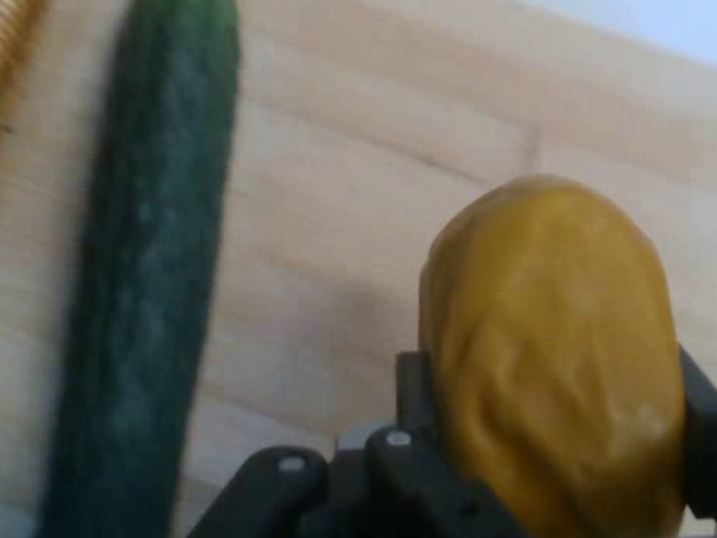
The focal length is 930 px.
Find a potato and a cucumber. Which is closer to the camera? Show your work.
Potato: pixel (555, 351), depth ≈ 15.2 cm
Cucumber: pixel (149, 288), depth ≈ 26.7 cm
Compare the depths: 15.2 < 26.7
Closer: potato
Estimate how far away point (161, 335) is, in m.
0.264
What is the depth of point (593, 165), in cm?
33.2
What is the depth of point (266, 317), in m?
0.306
